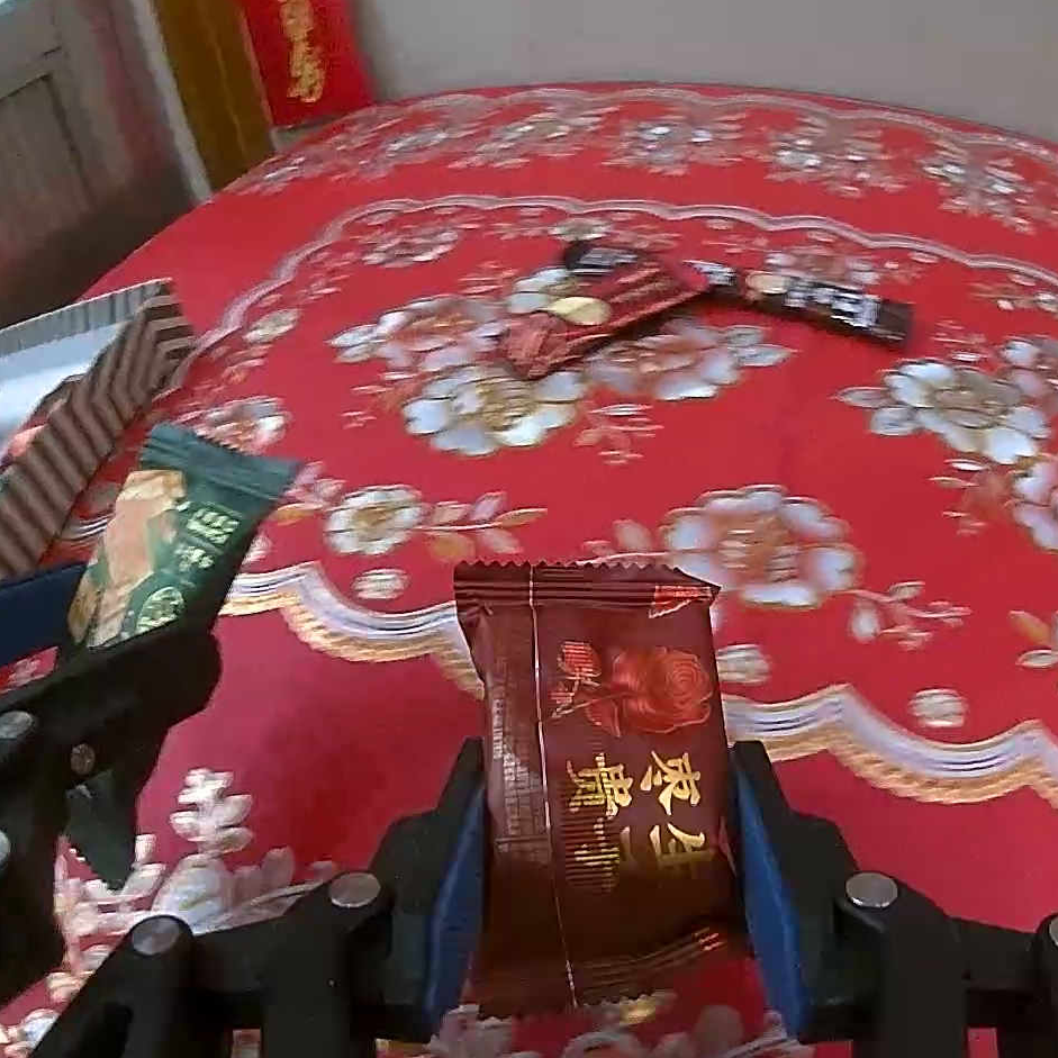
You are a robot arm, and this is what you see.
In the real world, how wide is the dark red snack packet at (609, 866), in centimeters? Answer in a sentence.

The real width of the dark red snack packet at (609, 866) is roughly 3.7 cm.

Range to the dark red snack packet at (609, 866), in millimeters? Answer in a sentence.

The estimated depth of the dark red snack packet at (609, 866) from the camera is 95 mm.

